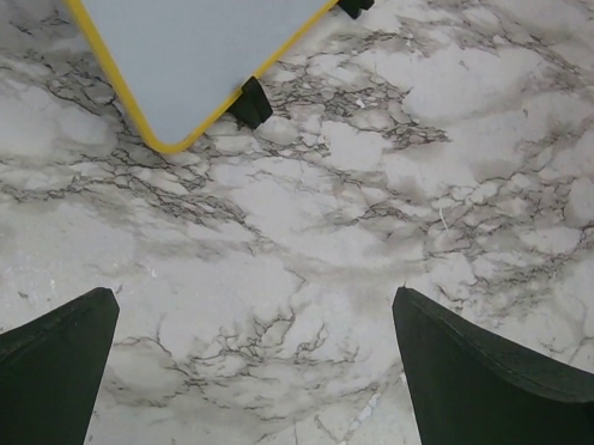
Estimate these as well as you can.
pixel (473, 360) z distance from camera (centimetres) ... 9.1
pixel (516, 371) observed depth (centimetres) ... 8.2
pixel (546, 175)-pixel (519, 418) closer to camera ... pixel (519, 418)
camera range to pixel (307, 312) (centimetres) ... 33.9
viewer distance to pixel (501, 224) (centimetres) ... 42.6
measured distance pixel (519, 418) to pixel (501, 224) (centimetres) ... 38.1
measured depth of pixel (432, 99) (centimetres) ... 43.0
